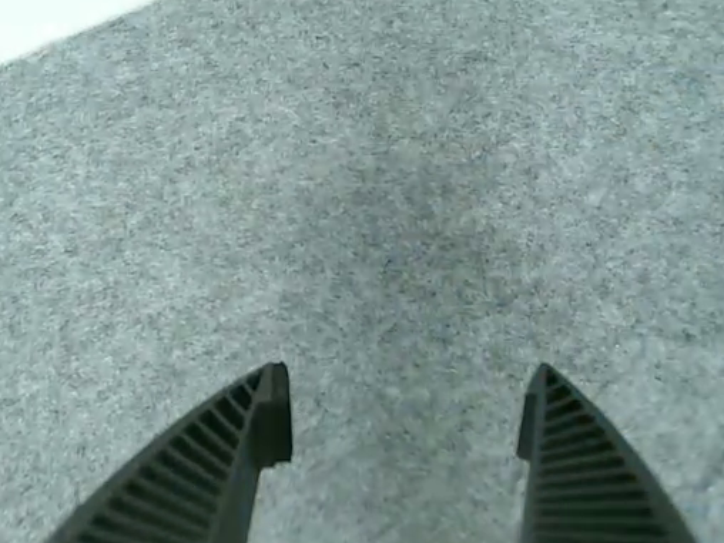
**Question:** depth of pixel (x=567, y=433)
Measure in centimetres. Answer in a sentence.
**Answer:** The range from the camera to pixel (x=567, y=433) is 10.7 centimeters.

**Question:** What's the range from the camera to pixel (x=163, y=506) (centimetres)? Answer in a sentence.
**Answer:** Pixel (x=163, y=506) appears at a camera distance of 9.1 centimeters.

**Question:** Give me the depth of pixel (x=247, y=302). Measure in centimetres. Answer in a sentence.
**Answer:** In camera coordinates, pixel (x=247, y=302) has a depth of 27.3 centimeters.

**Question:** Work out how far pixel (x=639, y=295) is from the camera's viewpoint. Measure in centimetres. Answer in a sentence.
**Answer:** From the viewpoint of this photo, pixel (x=639, y=295) is 27.6 centimeters away.

